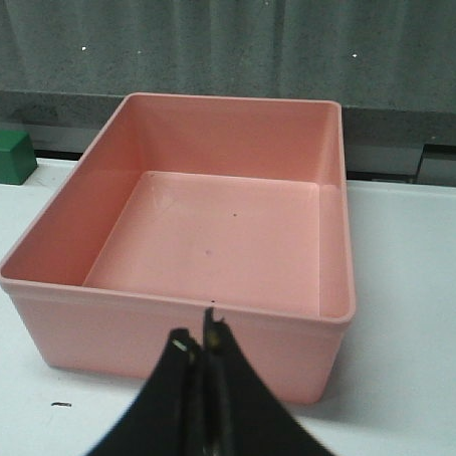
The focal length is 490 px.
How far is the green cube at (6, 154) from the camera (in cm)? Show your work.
Physical span ≈ 6.5 cm
Edge pixels: (6, 131), (6, 183)
Span in the image = 183 − 131 = 52 px
Distance = focal length × physical span ÷ span in the image = 490 × 6.5 ÷ 52 = 61.2 cm
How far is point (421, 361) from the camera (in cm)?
39.4
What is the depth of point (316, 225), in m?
0.530
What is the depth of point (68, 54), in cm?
71.1
